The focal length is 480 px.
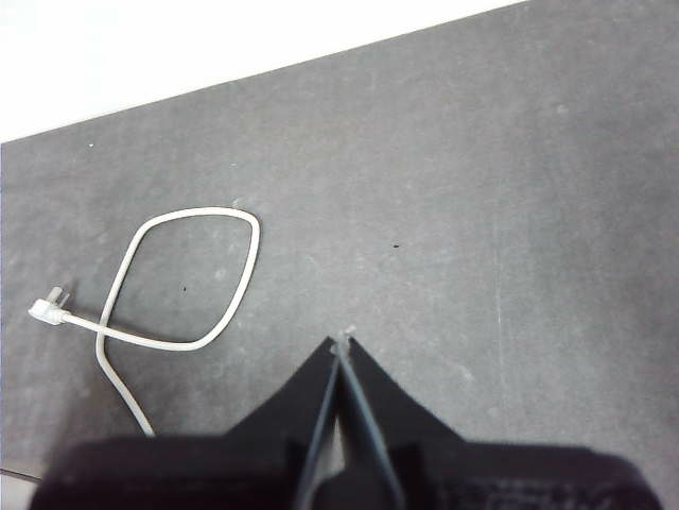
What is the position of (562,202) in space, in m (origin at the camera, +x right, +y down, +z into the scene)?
(0.197, -0.047, 0.441)

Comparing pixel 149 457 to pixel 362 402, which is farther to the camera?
pixel 362 402

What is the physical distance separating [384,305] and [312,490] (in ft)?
1.171

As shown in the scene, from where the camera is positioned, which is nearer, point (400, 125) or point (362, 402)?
point (362, 402)

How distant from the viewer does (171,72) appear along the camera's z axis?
2.005ft

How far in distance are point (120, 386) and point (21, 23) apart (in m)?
0.419

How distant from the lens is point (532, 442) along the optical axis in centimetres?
36.4

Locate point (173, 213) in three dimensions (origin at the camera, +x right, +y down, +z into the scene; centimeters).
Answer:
(-20.0, -4.7, 54.9)

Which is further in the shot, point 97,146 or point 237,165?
point 97,146

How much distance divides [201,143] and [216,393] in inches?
12.08

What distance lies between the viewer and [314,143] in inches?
21.45

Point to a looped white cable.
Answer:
(181,276)

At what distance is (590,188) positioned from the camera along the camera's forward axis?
0.440 meters

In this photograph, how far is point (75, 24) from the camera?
54.3cm

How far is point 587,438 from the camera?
35.7 centimetres

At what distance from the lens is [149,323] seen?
0.493 metres

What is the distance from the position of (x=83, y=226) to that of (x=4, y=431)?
0.765 ft

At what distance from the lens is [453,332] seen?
414mm
